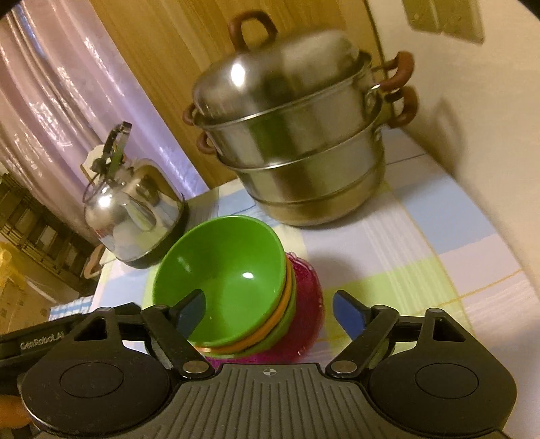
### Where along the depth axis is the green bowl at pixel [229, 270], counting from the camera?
12.6 inches from the camera.

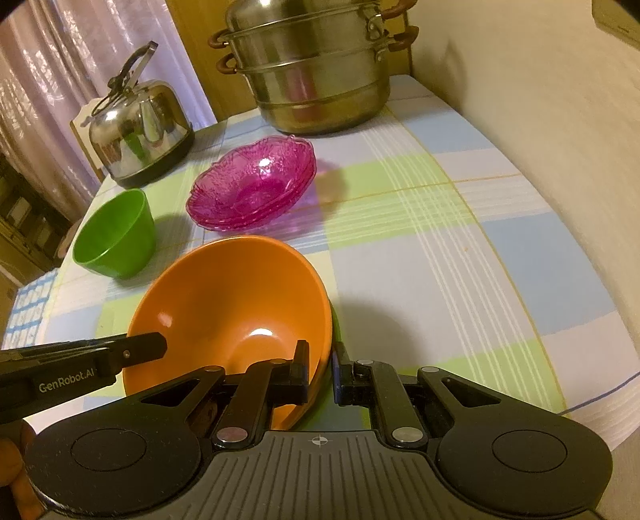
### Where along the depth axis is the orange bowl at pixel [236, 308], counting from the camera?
8.3 inches from the camera.

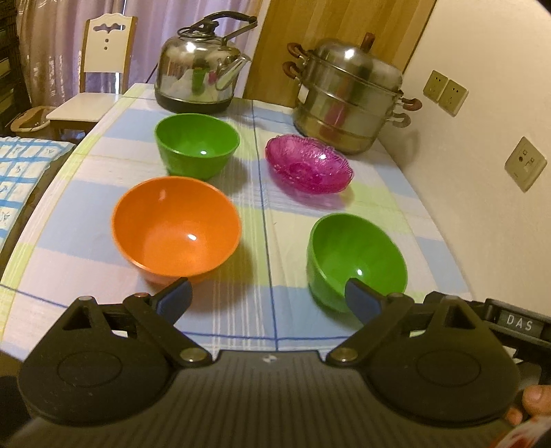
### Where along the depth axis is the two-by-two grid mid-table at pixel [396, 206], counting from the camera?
22.7 inches from the camera.

